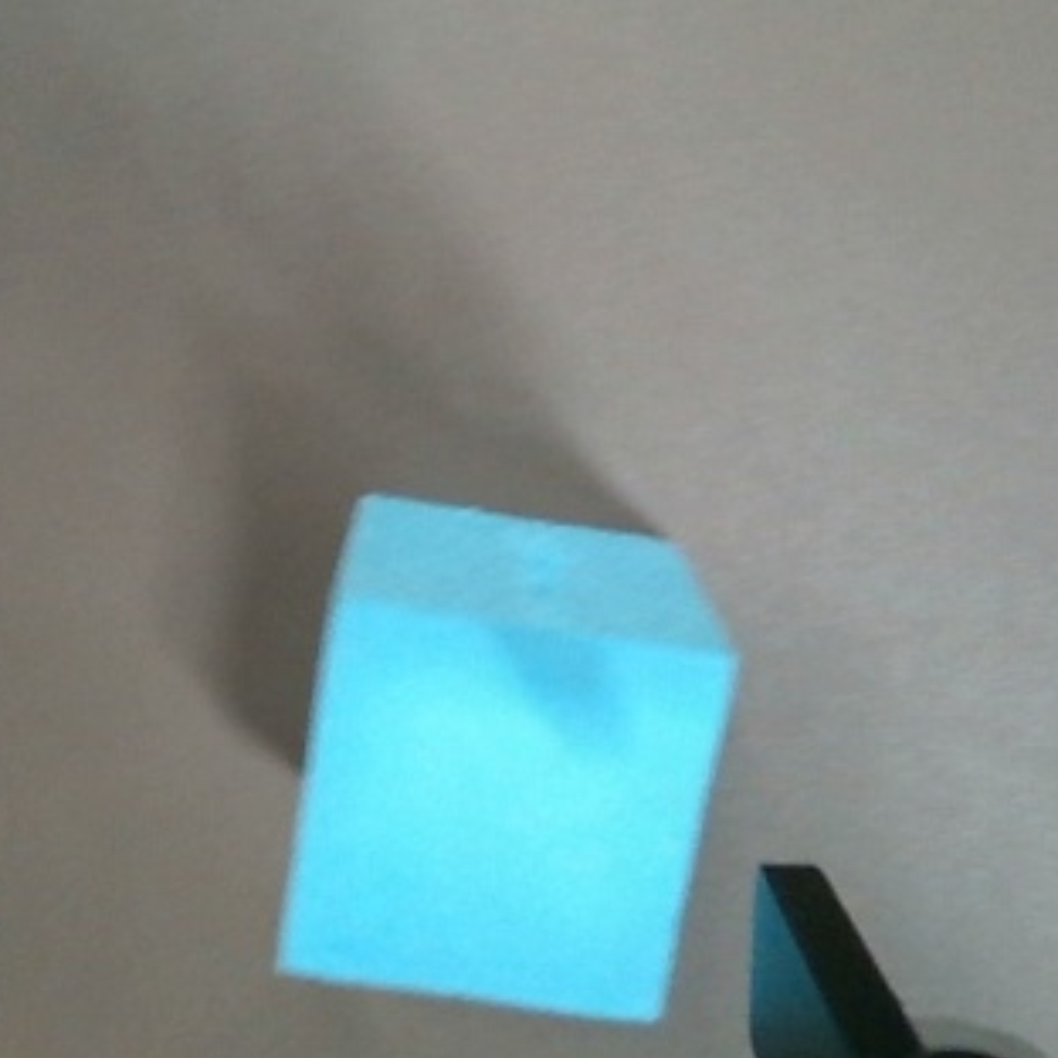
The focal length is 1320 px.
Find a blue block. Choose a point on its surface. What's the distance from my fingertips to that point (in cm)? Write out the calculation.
Where the fingertips would meet: at (369, 931), depth ~ 16.4 cm
Blue block: at (527, 676), depth ~ 18.9 cm
Ahead = object depth - fingertip depth = 18.9 - 16.4 = 2.5 cm
Right of the fingertips ~ 2.1 cm
Down from the fingertips ~ -2.8 cm
Straight-line distance = sqrt(ahead**2 + right**2 + down**2) = sqrt(2.5**2 + 2.1**2 + (-2.8)**2) = 4.3 cm
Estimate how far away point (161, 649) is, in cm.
25.1
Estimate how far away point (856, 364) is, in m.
0.239
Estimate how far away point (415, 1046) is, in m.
0.268
